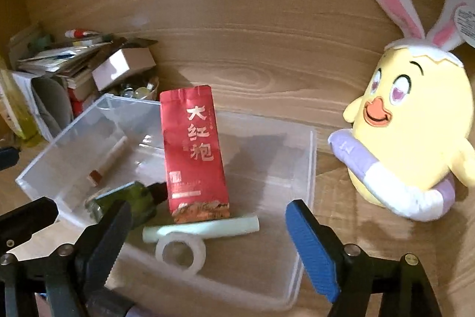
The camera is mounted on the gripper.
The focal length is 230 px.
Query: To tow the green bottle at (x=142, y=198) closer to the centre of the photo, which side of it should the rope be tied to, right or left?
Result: Right.
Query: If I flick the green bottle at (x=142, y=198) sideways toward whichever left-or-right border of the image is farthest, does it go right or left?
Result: Right.
